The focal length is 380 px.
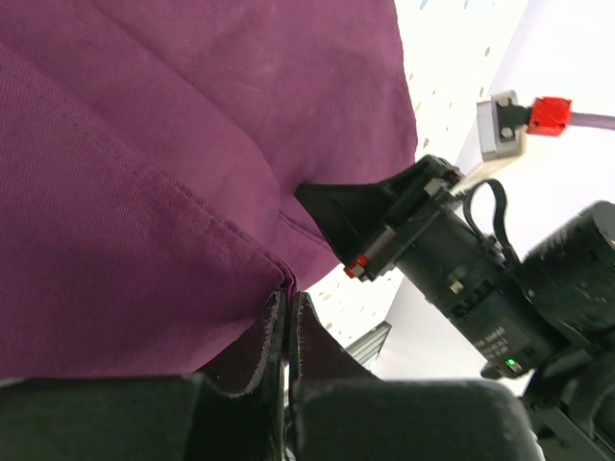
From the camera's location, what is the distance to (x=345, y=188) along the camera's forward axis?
29.2cm

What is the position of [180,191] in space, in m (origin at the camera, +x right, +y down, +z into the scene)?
(-0.050, -0.016, 0.141)

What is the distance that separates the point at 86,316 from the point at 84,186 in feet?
0.166

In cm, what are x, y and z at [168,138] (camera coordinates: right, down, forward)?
(-7.0, -4.6, 18.0)

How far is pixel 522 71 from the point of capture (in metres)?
0.555

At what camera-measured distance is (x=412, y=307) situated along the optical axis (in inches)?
29.32

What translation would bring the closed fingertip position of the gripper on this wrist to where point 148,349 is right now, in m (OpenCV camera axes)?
(-0.062, 0.025, 0.009)

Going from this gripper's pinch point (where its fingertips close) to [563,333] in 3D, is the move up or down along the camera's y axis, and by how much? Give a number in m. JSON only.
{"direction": "down", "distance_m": 0.032}

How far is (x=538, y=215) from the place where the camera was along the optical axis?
1.896ft

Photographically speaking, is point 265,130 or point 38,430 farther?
point 265,130

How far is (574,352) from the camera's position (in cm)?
21.1

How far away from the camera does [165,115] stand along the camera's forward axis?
0.176m

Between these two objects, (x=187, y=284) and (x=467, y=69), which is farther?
(x=467, y=69)

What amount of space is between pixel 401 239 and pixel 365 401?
8.75 inches

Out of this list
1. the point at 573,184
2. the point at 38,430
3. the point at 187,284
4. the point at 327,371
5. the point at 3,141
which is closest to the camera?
the point at 38,430

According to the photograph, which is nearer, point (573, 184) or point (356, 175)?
point (356, 175)

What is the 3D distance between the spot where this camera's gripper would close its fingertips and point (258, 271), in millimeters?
18

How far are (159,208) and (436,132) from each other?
16.98 inches

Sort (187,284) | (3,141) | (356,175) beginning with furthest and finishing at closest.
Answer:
1. (356,175)
2. (187,284)
3. (3,141)

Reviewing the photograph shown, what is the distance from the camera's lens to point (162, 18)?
17.4 cm

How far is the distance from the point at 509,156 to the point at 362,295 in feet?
1.267

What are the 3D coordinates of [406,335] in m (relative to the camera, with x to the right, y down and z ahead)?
(0.192, 0.211, 0.772)

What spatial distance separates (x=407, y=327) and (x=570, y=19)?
572 millimetres

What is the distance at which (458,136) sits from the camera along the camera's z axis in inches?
22.32

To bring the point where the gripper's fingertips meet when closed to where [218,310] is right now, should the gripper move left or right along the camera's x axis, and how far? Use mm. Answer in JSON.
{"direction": "left", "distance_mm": 33}

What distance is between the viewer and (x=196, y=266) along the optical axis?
6.03 inches

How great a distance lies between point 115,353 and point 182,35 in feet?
0.500
